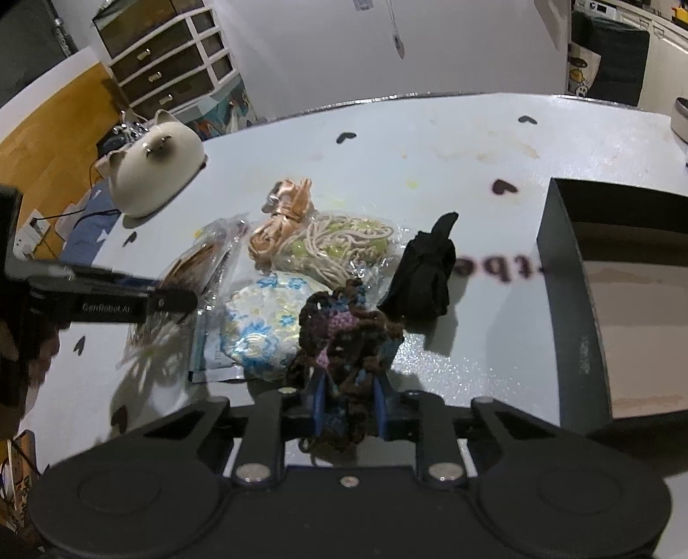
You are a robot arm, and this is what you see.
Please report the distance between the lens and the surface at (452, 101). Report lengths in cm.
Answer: Close to 42.9 cm.
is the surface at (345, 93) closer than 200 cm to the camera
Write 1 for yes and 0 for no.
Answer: 1
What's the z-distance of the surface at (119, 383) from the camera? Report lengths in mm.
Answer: Close to 272 mm.
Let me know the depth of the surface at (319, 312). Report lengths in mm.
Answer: About 135 mm from the camera.
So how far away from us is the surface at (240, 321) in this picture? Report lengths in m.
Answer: I'd estimate 0.210 m.
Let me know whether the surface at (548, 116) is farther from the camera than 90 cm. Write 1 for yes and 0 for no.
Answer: 0
